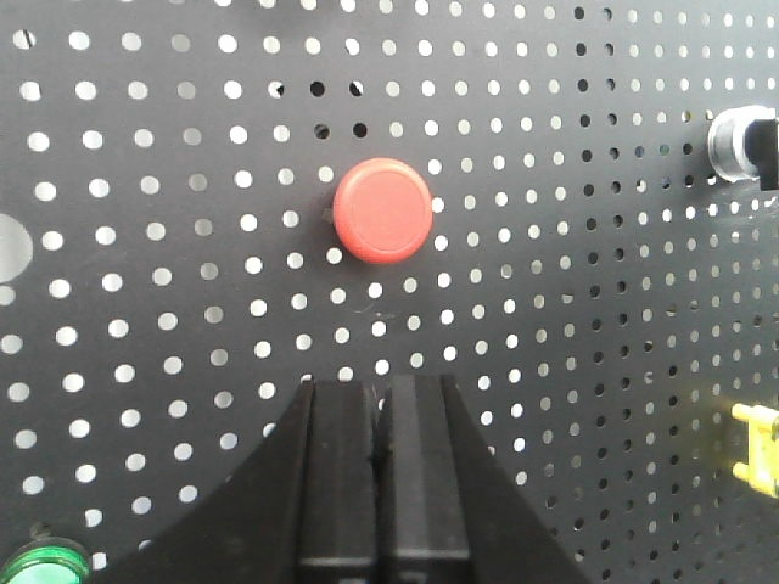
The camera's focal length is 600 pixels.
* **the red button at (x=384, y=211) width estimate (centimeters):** 3.8
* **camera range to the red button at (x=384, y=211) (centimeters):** 22.5
